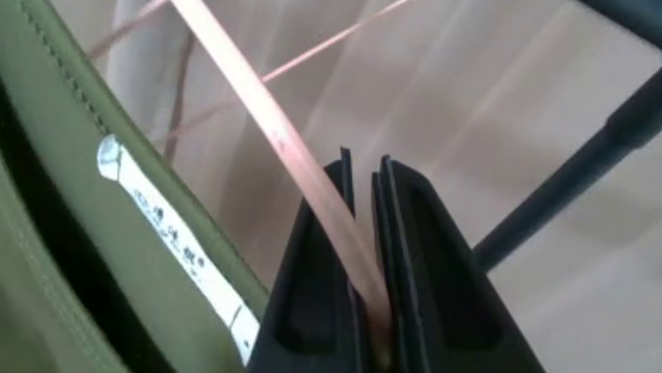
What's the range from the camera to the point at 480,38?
61.7cm.

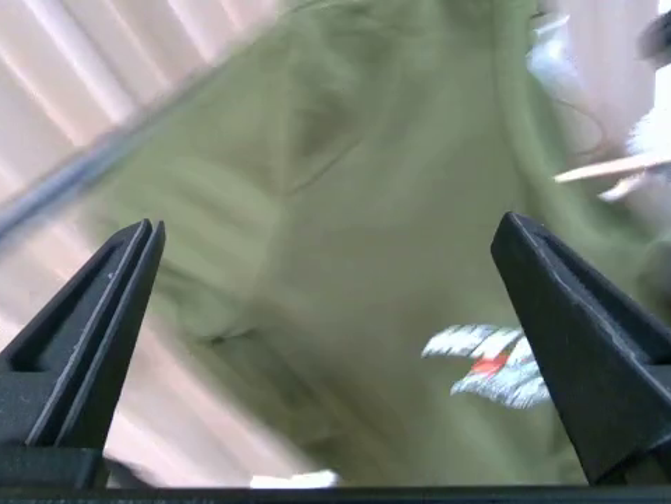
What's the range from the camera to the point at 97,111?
62.8cm.

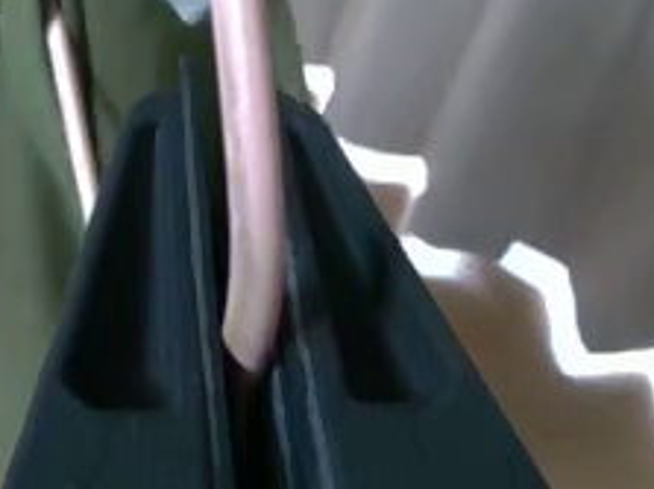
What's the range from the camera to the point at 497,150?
113.6cm.

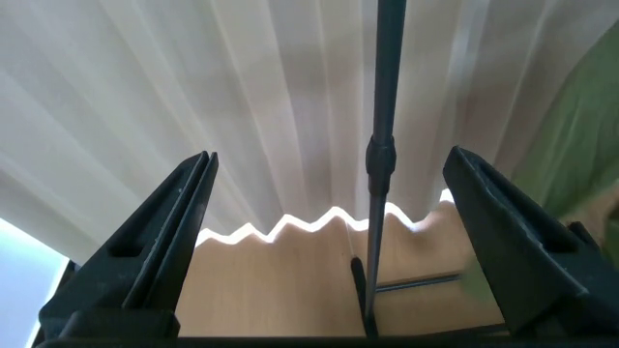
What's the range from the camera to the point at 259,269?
109.3cm.

